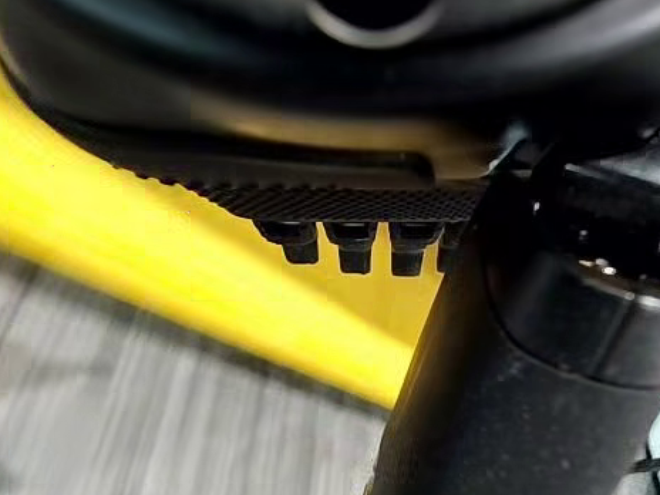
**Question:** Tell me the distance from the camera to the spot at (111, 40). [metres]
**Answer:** roughly 0.051 m

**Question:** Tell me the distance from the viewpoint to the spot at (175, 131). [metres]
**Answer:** roughly 0.061 m

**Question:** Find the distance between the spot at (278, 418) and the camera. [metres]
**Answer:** roughly 0.764 m

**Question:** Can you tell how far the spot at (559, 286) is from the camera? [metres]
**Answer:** roughly 0.051 m

